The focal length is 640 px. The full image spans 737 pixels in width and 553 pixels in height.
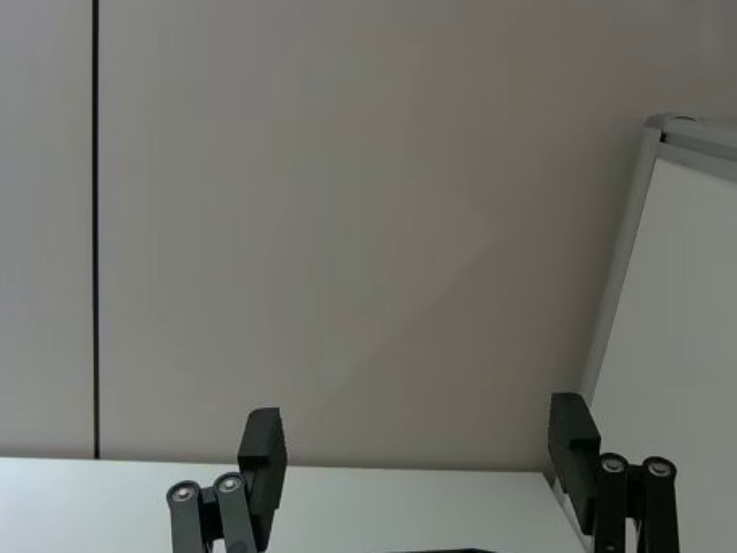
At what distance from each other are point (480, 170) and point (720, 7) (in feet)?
0.746

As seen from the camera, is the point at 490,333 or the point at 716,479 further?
the point at 490,333

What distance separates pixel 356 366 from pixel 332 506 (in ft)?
0.399

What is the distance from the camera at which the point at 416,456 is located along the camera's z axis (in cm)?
61.7

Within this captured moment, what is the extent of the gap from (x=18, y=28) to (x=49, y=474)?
35.6cm

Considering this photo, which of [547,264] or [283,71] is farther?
[547,264]

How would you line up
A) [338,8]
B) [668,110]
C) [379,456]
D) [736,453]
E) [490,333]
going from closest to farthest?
[736,453]
[338,8]
[668,110]
[490,333]
[379,456]

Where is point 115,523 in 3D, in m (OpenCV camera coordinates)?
(-0.197, 0.193, 0.509)

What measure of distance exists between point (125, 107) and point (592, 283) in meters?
0.414

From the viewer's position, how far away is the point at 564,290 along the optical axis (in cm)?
56.4

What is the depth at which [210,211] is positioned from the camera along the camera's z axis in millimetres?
514

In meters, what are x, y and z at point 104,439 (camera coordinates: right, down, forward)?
(-0.235, 0.145, 0.580)

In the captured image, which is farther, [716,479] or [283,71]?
[283,71]

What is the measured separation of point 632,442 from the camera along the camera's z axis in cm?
48.5

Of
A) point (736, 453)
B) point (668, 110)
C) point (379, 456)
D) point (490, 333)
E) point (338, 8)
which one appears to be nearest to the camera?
point (736, 453)

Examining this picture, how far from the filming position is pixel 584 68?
1.618 feet

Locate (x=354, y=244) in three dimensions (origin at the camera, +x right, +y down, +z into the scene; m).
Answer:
(-0.011, -0.027, 0.534)

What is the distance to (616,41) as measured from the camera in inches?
19.20

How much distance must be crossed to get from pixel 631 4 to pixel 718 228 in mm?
195

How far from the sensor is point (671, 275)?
0.454m

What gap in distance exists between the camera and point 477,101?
497 mm

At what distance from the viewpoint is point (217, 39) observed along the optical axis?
46.7 cm

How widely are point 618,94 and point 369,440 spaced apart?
37.8cm
